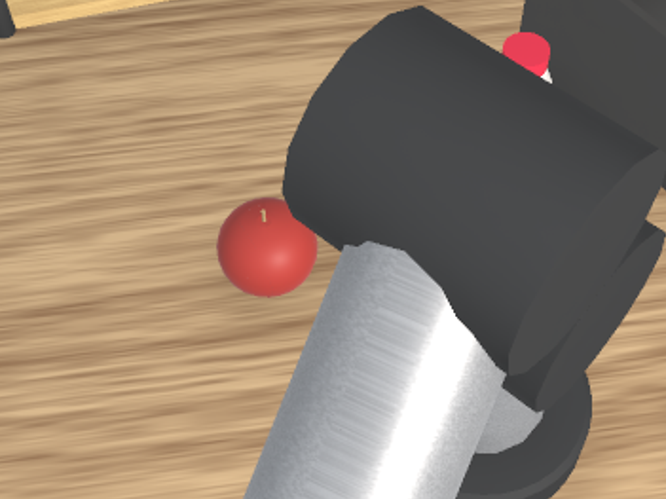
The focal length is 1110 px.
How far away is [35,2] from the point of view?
85.5cm

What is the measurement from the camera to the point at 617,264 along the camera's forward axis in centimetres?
45.4

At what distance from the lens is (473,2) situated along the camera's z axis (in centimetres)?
86.7

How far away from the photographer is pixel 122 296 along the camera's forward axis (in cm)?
72.3

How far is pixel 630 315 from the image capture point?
2.323ft

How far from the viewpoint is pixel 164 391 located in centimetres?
68.5

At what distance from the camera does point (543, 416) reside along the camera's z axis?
633mm

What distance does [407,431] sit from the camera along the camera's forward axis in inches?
15.84
